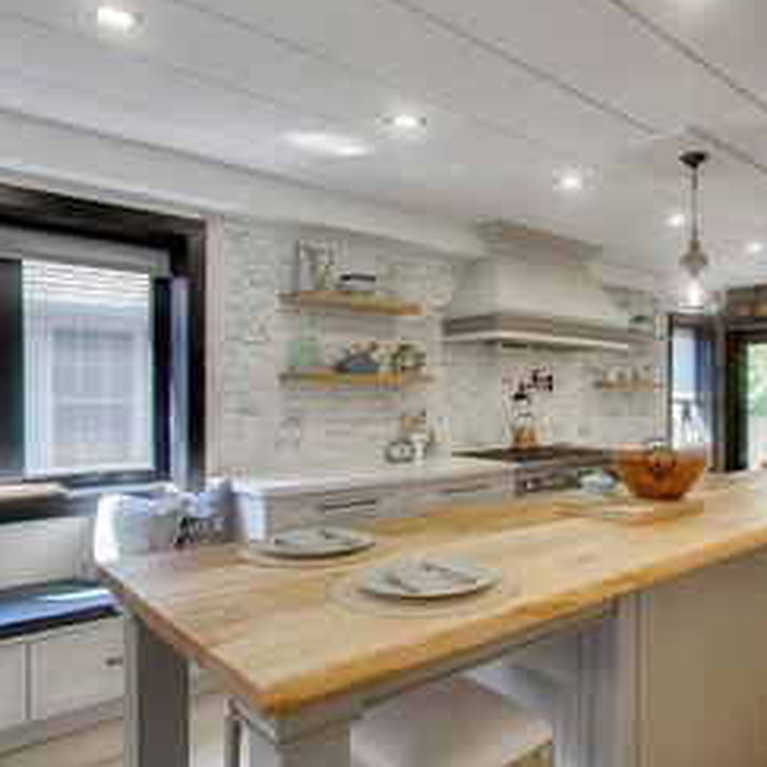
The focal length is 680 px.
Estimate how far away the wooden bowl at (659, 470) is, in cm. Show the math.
Opposite edges: (611, 465), (706, 465)
Actual size ≈ 32.1 cm
Size in the image = 706 − 611 = 95 px
Distance from the camera = focal length × actual size / size in the image = 680 × 32.1 / 95 = 229.8 cm
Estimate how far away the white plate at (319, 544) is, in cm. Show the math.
Opposite edges: (247, 549), (376, 539)
Actual size ≈ 32.7 cm
Size in the image = √((376 − 247)² + (549 − 539)²) = 129 px
Distance from the camera = focal length × actual size / size in the image = 680 × 32.7 / 129 = 172.4 cm
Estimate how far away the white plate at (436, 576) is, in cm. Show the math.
Opposite edges: (358, 579), (498, 579)
Actual size ≈ 29.2 cm
Size in the image = 498 − 358 = 140 px
Distance from the camera = focal length × actual size / size in the image = 680 × 29.2 / 140 = 141.8 cm
